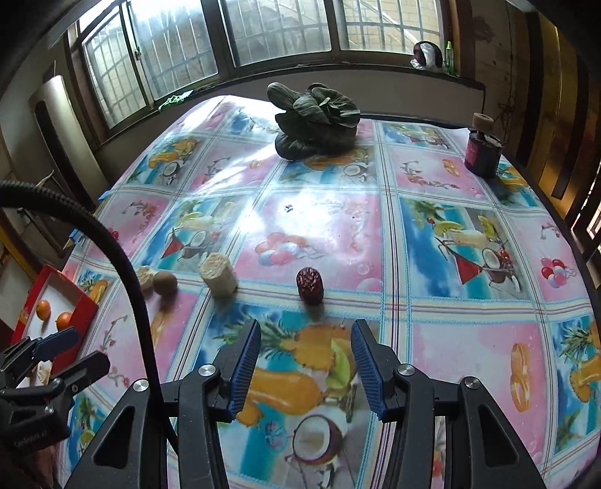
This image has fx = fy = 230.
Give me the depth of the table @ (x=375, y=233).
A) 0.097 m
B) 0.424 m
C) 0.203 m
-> C
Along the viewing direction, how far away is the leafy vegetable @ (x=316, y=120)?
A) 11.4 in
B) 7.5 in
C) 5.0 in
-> A
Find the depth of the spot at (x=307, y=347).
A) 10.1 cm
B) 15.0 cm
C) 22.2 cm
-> B
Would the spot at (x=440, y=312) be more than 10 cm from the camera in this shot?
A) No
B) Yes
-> B
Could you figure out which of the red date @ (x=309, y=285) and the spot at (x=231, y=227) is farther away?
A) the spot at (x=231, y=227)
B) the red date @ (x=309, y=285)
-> A
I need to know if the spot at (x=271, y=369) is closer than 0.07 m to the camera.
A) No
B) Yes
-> A
